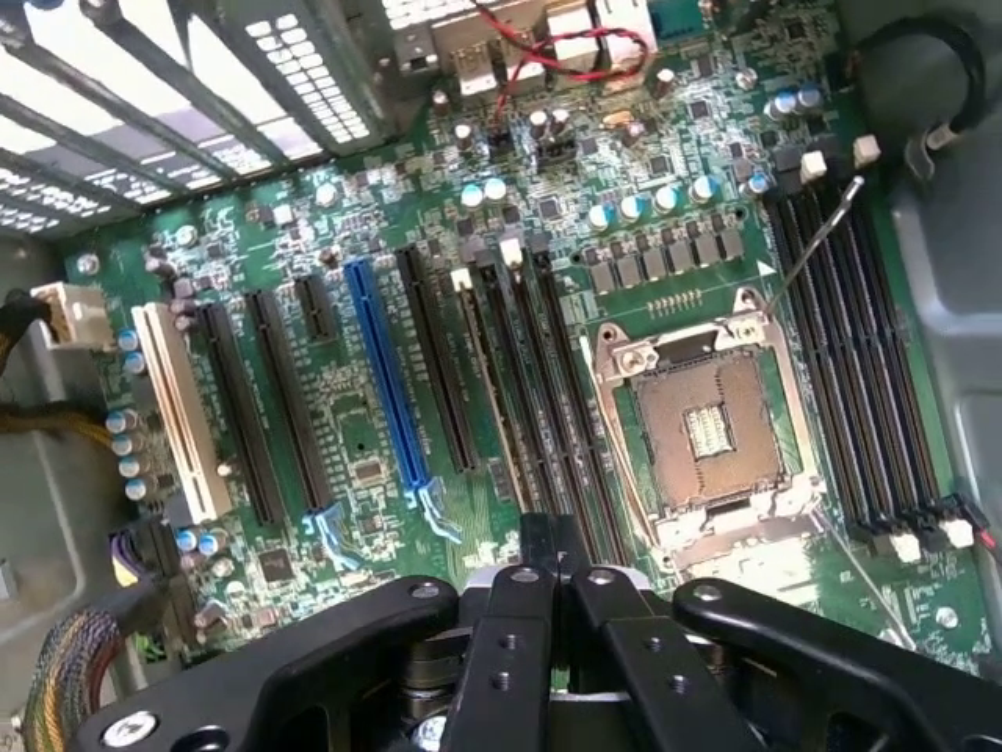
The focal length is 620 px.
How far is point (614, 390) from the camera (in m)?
0.244
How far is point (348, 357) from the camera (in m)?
0.247
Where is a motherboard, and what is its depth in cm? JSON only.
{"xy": [393, 378], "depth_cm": 23.6}
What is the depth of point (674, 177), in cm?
24.1
